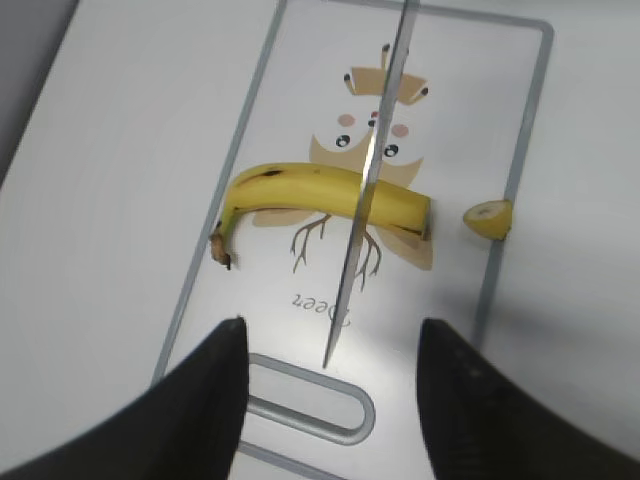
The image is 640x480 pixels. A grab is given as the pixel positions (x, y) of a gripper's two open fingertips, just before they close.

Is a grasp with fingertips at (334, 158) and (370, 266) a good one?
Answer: Yes

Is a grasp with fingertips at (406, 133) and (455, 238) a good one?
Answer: No

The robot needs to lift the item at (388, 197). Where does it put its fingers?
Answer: [[305, 243], [346, 146]]

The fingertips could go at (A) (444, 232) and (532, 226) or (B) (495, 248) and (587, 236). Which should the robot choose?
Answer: A

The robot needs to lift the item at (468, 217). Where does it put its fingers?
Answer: [[484, 187], [493, 258]]

